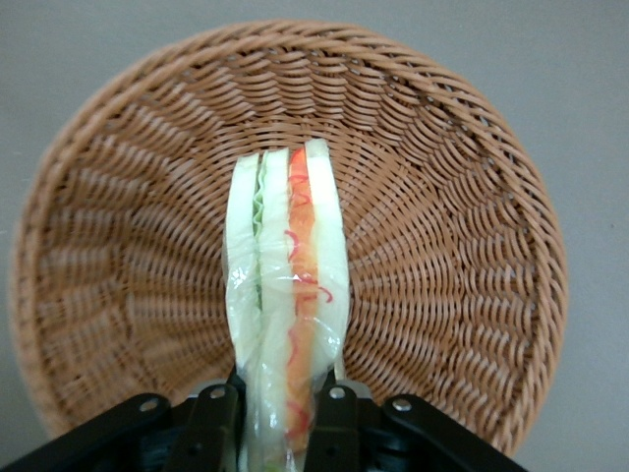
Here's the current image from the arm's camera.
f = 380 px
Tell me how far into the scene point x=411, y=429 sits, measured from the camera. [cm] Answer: 9.9 centimeters.
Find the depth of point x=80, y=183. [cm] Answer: 20.2 centimeters.
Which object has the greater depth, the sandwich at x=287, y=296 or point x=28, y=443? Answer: Point x=28, y=443.
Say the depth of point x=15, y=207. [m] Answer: 0.246 meters.
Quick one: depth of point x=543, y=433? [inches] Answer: 10.6 inches.
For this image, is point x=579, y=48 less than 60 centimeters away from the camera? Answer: Yes.
